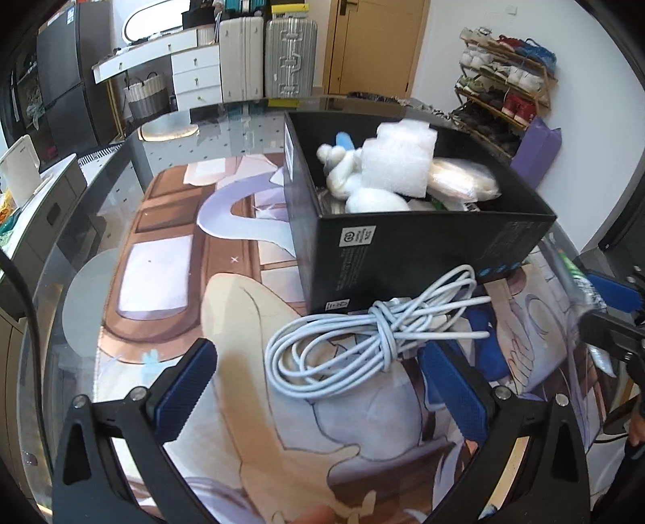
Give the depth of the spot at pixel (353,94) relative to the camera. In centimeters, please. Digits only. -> 103.5
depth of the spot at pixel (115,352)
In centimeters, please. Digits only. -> 10.7
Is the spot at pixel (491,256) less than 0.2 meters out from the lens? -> Yep.
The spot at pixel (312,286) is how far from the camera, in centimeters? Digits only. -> 11.2
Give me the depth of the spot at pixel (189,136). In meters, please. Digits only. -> 0.291
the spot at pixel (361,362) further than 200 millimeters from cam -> Nope.
